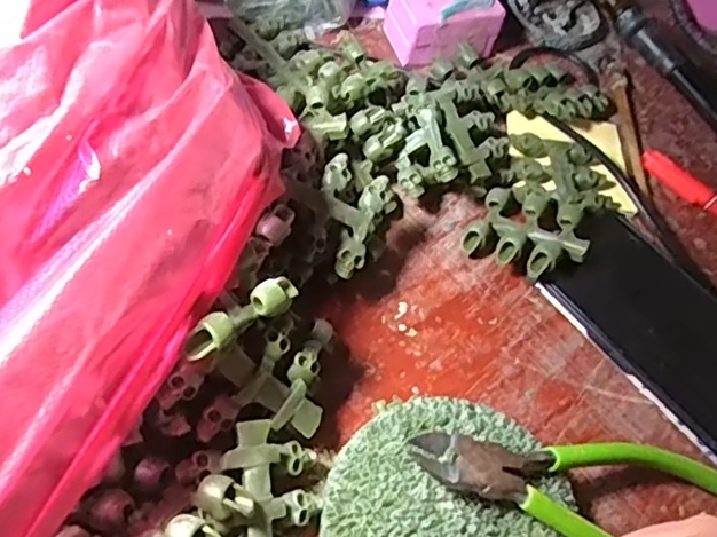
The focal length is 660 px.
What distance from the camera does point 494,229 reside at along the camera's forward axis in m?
0.37

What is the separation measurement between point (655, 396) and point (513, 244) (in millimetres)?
102

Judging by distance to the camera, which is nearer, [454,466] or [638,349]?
[454,466]

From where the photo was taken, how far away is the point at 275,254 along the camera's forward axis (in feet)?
1.01

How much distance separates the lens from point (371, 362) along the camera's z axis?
1.056 feet

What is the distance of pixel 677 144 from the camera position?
1.475 ft

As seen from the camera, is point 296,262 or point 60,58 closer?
point 60,58

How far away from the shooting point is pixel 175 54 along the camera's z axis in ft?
0.83

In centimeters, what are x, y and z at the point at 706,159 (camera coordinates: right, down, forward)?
(23.1, -7.3, 44.3)

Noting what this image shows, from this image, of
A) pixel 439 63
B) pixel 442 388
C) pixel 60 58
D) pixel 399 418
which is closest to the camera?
pixel 60 58

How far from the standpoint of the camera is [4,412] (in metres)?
0.18

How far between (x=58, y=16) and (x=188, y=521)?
0.579 ft

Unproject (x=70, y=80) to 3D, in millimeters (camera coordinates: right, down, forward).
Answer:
(-96, -62, 214)

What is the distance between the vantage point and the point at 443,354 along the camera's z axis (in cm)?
33.0

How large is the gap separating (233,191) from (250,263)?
3.1 centimetres

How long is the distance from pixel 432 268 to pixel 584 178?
0.382 feet

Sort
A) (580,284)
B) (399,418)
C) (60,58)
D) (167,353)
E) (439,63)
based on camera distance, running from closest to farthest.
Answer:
(60,58), (167,353), (399,418), (580,284), (439,63)

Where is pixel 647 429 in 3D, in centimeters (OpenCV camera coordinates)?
(14.1, 7.9, 32.5)

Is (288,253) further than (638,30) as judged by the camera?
No

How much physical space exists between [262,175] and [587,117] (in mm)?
265

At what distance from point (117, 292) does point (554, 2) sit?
43.9cm

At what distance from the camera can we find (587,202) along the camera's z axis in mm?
386

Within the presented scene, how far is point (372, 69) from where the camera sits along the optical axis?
1.324 ft
